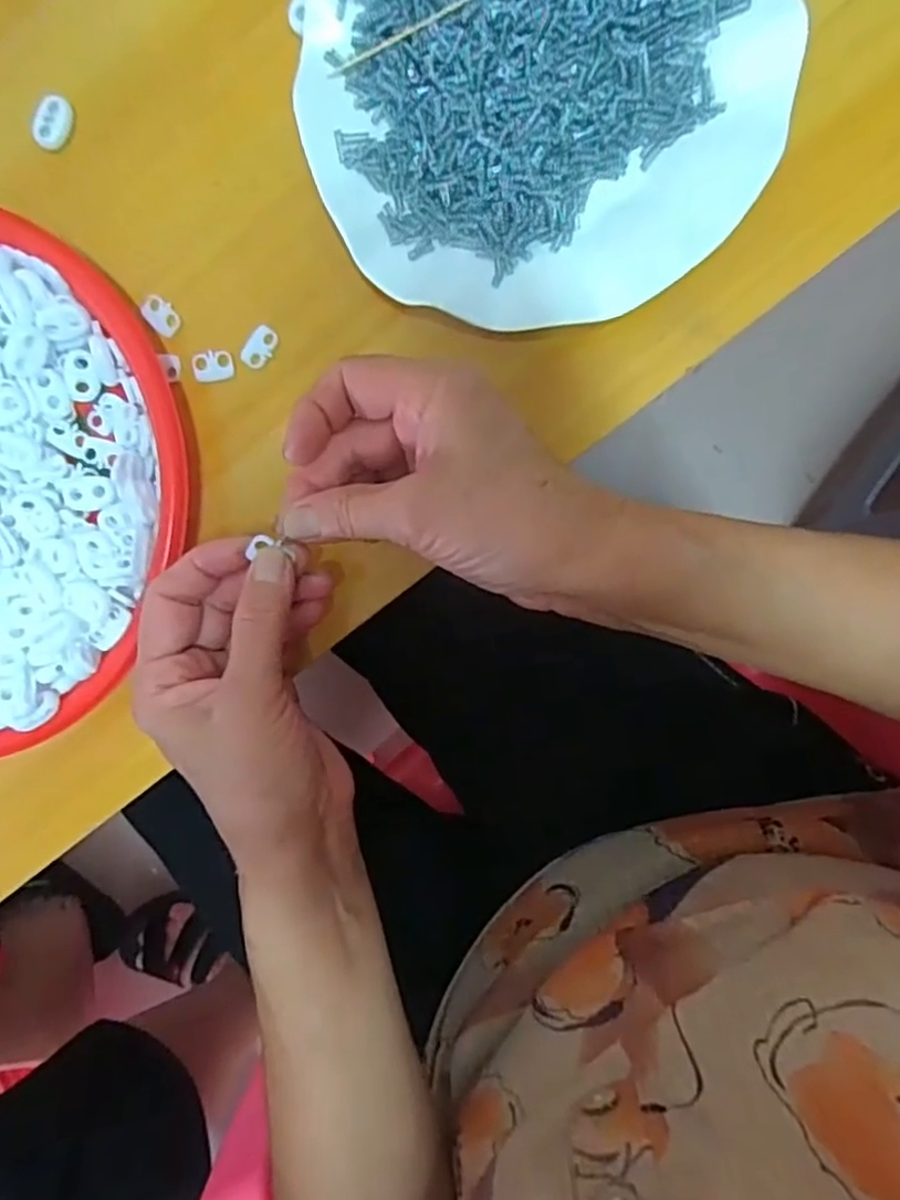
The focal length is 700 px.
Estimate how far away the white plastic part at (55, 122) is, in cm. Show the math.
Endpoints: (53, 93), (53, 151)
Actual span ~ 2.5 cm
Span in pixels = 151 - 93 = 58 px
Depth = focal length * actual span / span in pixels = 700 * 2.5 / 58 = 30.2 cm
